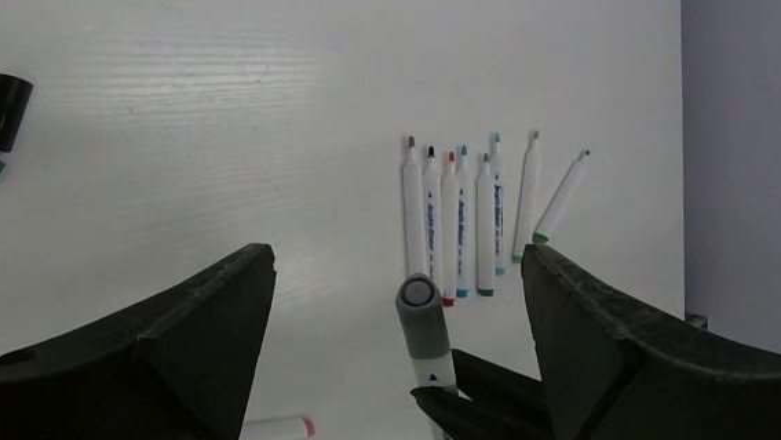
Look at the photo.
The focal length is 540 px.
State the lateral offset of the white pen at 486,180 with respect to the gripper tips.
Right: 5.9 centimetres
How big is the gap between the gripper tips and the black cap at 8,97?
17.8 centimetres
How much further along its pointing direction must the tool tip go to reach the level of the white pen at 486,180?
18.7 centimetres
